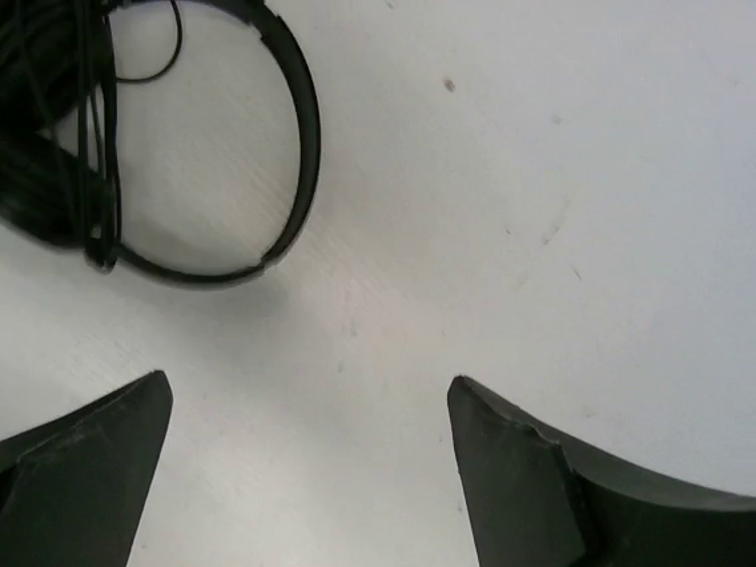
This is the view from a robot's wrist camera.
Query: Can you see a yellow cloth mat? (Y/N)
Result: N
Query: Does this frame include the headphones? (Y/N)
Result: Y
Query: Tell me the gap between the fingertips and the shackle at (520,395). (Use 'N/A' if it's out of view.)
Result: N/A
